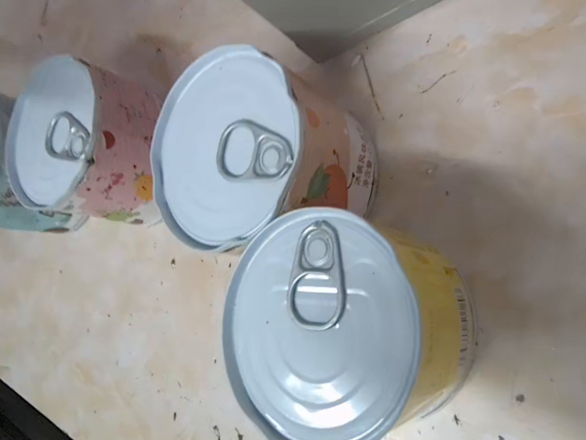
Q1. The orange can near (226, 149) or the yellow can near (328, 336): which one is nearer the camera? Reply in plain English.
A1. The yellow can.

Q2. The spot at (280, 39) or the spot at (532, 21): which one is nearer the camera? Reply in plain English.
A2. The spot at (532, 21).

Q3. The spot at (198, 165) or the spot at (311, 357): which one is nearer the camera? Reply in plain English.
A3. The spot at (311, 357).

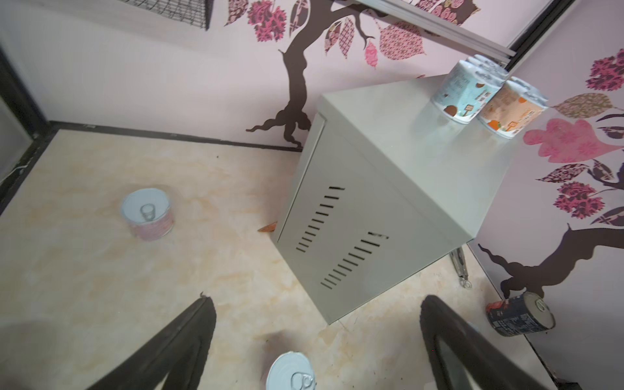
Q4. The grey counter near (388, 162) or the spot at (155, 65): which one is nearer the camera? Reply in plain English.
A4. The grey counter near (388, 162).

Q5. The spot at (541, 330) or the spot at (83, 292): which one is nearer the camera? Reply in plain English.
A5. The spot at (83, 292).

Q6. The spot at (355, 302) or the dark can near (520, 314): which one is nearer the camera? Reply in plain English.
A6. The spot at (355, 302).

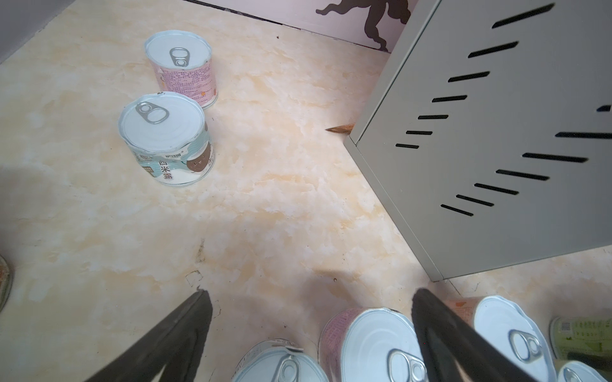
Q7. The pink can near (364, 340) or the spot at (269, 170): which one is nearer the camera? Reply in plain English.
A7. The pink can near (364, 340).

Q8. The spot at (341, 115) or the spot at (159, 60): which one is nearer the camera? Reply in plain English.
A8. The spot at (159, 60).

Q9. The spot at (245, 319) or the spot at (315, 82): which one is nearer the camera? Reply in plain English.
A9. The spot at (245, 319).

